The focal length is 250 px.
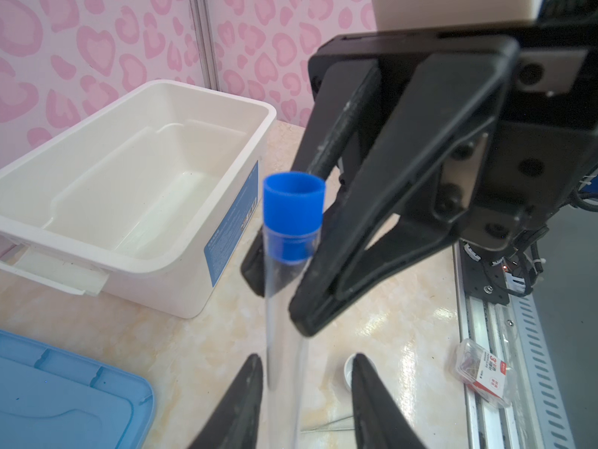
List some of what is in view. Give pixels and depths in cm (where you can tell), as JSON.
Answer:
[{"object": "clear tube", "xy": [286, 295]}, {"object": "white bin", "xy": [129, 187], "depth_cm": 43.1}]

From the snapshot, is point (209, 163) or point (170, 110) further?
point (209, 163)

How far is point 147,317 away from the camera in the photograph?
14.38 inches

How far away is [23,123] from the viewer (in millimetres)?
407

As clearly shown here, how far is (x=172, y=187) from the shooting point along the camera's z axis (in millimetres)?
522

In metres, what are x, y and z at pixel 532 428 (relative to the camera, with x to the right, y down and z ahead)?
(0.300, 0.244, 0.315)

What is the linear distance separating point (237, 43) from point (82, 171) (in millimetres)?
545

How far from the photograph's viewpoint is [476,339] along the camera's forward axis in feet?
1.249

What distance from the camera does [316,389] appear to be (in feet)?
1.071

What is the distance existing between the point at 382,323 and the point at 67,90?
0.652 m

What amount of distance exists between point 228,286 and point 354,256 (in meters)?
0.371

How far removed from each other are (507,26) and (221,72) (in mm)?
845

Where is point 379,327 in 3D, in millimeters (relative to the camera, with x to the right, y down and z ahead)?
(124, 148, 384)

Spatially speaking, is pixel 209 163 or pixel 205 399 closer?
pixel 205 399

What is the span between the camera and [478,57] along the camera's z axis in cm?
6.3

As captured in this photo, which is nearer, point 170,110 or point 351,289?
point 351,289

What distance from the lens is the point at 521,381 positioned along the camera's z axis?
0.348 m

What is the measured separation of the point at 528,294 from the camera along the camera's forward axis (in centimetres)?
41.8
